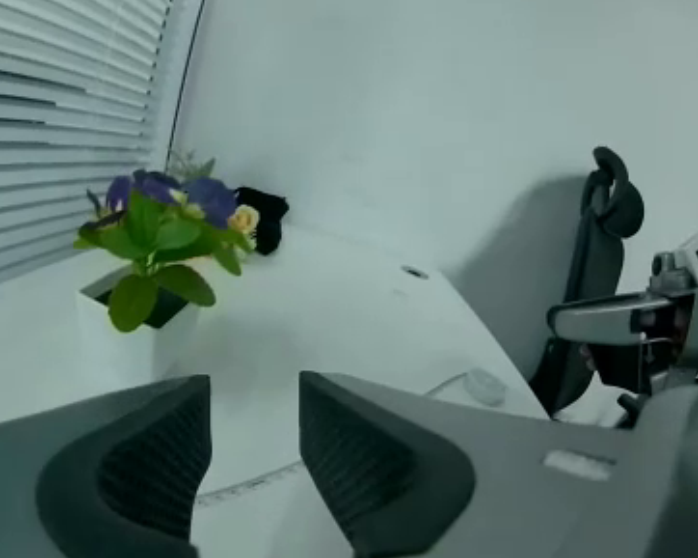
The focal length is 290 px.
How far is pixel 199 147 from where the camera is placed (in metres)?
0.658

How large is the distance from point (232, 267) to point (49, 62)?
301 millimetres

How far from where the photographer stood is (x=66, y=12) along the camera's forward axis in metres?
0.127

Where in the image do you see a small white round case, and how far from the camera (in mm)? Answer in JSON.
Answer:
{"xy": [484, 390], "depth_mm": 326}

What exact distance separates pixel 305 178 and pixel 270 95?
234 mm

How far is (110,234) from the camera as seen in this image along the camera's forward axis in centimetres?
10.3

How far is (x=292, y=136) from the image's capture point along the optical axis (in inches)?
26.07

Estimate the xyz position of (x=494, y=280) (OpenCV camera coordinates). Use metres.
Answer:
(0.401, 0.012, 0.816)

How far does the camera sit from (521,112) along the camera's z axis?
66.0cm

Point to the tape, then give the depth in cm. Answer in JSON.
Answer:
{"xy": [251, 485], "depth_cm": 15.2}

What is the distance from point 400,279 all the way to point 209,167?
1.395 feet

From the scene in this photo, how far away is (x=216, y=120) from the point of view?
634 mm

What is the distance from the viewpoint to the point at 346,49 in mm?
589

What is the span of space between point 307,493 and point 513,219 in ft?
2.624

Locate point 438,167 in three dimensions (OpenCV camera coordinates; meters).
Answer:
(0.231, -0.267, 0.705)

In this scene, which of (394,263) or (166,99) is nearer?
(166,99)

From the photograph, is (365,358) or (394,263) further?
(394,263)

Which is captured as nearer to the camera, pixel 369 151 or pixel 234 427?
pixel 234 427

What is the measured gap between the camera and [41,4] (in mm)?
95
